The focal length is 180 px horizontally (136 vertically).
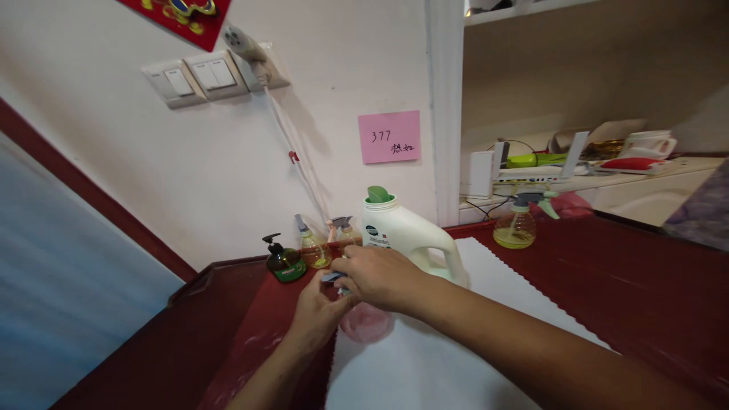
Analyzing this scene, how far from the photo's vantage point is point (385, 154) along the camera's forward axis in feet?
1.418

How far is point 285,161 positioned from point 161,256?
594mm

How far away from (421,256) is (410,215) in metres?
0.106

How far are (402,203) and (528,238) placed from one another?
314 mm

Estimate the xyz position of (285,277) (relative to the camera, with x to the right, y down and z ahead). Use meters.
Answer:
(-0.184, 0.242, 0.449)

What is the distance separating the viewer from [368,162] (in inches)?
17.38

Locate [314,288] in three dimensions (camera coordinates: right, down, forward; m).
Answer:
(-0.063, 0.159, 0.258)

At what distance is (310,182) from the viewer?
0.466 m

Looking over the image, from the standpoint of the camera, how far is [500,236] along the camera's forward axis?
444 millimetres

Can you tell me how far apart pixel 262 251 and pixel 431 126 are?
0.673m

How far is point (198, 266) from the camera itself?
62.3 centimetres

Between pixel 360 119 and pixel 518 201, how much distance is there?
41.6 cm

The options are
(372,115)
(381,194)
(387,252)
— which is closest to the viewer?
(387,252)

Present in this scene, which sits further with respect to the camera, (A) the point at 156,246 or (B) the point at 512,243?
(A) the point at 156,246

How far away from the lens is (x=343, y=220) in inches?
18.21

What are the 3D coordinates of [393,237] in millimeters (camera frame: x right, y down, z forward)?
(58, 71, 294)

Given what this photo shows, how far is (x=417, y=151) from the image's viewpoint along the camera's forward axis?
0.431m

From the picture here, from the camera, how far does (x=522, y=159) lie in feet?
2.394

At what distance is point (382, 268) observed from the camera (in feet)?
0.630

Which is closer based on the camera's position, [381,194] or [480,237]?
[381,194]

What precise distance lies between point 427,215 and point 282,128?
0.473 m

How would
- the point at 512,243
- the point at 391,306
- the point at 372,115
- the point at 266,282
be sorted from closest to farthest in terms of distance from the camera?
1. the point at 391,306
2. the point at 372,115
3. the point at 512,243
4. the point at 266,282
